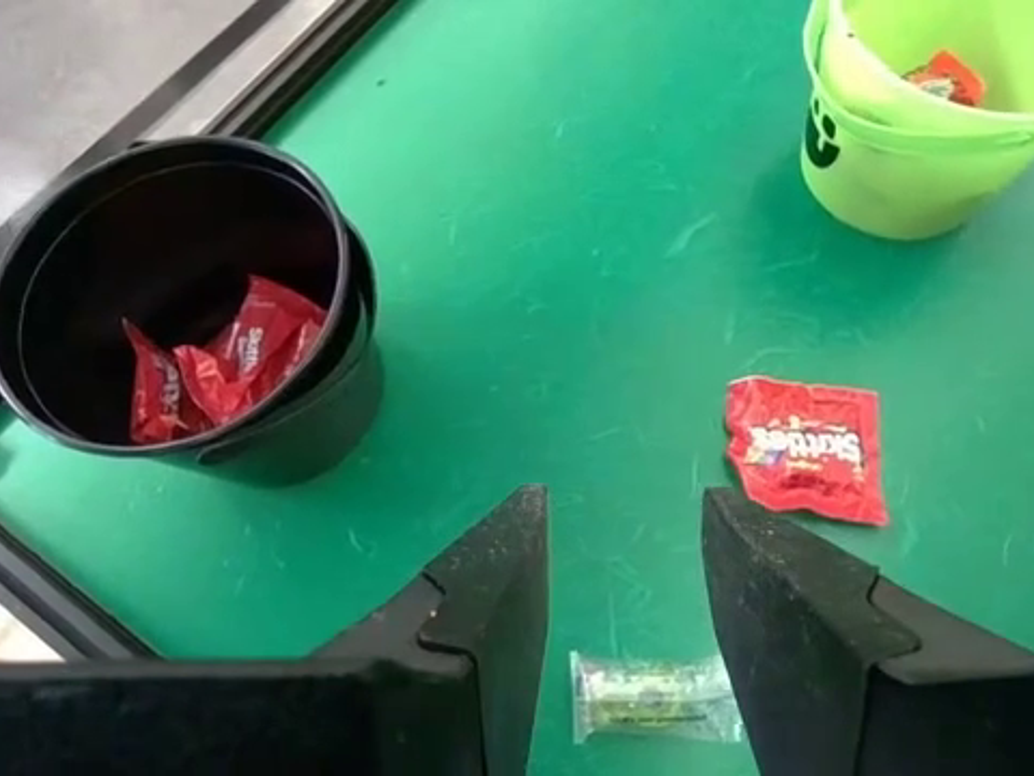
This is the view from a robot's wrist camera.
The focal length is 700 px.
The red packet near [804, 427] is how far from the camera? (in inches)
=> It's 14.0 inches away.
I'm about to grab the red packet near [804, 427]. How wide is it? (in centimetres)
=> Something like 7.7 centimetres.
